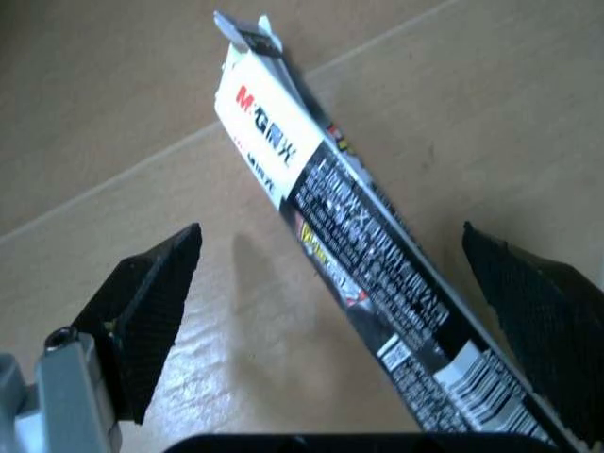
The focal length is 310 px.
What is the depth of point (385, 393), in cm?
13.4
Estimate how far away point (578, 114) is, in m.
0.153
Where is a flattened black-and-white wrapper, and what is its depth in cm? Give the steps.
Location: (358, 256)
Edge pixels: (328, 286), (406, 228)
Size in the image = √((406 − 328)² + (286 − 228)²) = 97 px
Actual size ≈ 3.6 cm
Depth = focal length × actual size / size in the image = 310 × 3.6 / 97 = 11.5 cm
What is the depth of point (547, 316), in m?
0.078
